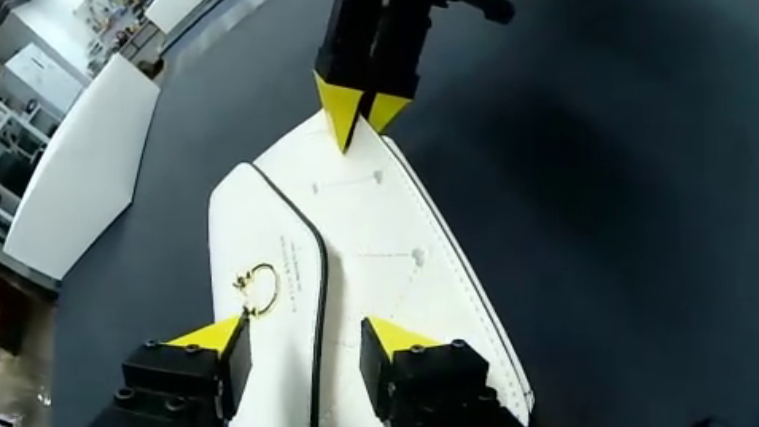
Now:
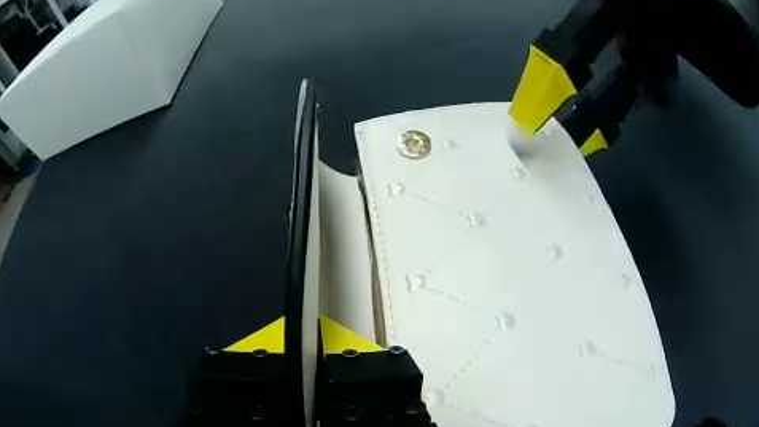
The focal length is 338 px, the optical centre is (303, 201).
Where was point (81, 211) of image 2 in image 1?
[94, 310]
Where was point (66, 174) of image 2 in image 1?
[78, 284]
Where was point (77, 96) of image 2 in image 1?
[62, 219]
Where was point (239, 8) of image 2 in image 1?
[173, 88]
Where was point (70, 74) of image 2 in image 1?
[49, 204]
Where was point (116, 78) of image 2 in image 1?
[85, 195]
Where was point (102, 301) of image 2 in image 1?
[118, 375]
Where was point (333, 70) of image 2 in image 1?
[239, 122]
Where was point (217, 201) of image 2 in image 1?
[172, 272]
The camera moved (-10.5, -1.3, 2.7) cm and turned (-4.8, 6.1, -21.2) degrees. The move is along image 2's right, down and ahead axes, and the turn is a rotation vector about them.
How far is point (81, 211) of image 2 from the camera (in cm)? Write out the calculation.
Match in image 1: (94, 310)
Lens distortion: too large to triangulate
Estimated depth ≈ 34.0 cm
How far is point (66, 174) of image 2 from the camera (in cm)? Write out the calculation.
Match in image 1: (78, 284)
Lens distortion: too large to triangulate
Estimated depth ≈ 40.9 cm
